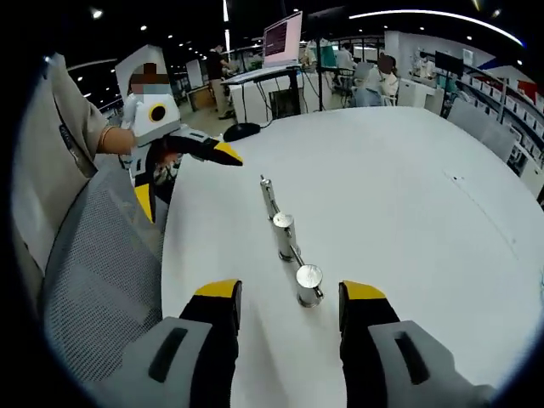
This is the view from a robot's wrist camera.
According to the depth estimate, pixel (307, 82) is 167.1 cm from the camera.
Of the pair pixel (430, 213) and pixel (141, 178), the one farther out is pixel (430, 213).
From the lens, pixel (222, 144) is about 22.9 cm away.
